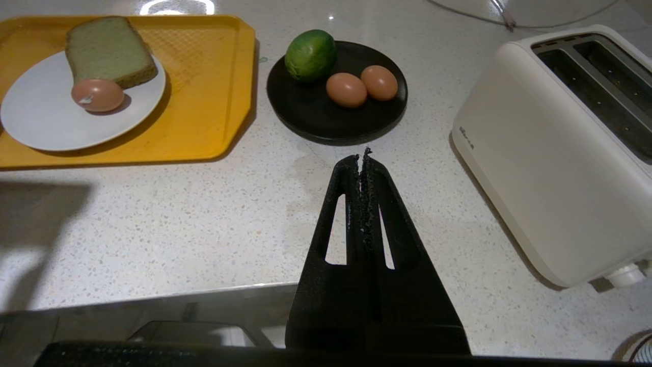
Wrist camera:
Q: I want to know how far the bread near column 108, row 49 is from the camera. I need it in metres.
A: 0.468 metres.
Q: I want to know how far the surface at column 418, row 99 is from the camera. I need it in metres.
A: 0.494 metres.
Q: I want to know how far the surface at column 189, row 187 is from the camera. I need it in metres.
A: 0.399 metres.
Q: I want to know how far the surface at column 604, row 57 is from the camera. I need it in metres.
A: 0.327 metres.
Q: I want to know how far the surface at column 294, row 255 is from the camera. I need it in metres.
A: 0.365 metres.
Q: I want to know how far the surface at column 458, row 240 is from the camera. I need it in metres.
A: 0.385 metres.
